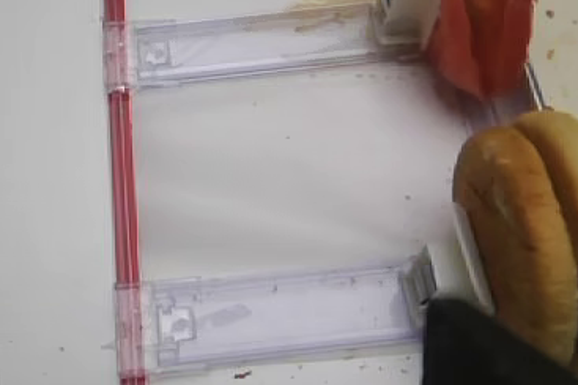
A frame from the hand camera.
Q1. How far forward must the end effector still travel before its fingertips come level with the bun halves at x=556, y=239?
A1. 10.7 centimetres

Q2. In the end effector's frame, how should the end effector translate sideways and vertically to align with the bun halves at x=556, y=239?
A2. 10.6 centimetres to the right, 3.2 centimetres down

